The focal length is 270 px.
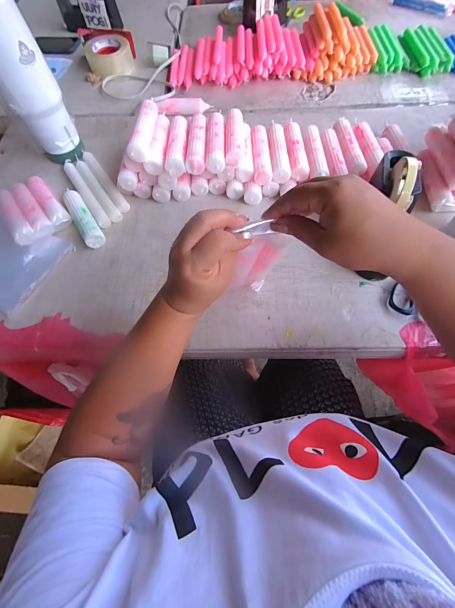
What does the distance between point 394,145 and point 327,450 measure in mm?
609

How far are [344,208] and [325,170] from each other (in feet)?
1.104

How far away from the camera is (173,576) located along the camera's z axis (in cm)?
16.4

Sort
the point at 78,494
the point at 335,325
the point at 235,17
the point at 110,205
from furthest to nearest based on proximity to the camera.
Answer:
the point at 235,17 > the point at 110,205 > the point at 335,325 > the point at 78,494

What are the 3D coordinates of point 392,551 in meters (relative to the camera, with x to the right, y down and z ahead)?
(0.085, 0.127, 0.138)

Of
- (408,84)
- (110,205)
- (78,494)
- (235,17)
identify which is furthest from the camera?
(235,17)

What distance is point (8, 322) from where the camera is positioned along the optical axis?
16.92 inches

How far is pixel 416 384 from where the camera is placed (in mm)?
422

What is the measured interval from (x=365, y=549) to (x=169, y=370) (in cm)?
21.9

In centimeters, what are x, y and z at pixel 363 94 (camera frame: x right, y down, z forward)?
(34.1, -52.5, 67.5)

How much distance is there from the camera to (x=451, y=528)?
0.169m

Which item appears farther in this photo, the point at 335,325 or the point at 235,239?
the point at 335,325

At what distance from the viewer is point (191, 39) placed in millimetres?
816

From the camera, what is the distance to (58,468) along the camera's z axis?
251 millimetres

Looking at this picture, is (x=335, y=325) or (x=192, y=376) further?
(x=192, y=376)

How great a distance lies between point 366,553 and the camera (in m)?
0.139

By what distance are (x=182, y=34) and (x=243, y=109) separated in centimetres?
42.6

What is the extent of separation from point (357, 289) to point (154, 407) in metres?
0.347

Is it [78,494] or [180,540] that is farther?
[78,494]

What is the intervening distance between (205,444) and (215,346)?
16.2 centimetres

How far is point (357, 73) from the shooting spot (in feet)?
2.285

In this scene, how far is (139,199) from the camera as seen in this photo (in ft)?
1.764

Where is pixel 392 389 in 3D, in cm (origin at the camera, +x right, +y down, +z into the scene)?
(31.3, 16.2, 51.2)
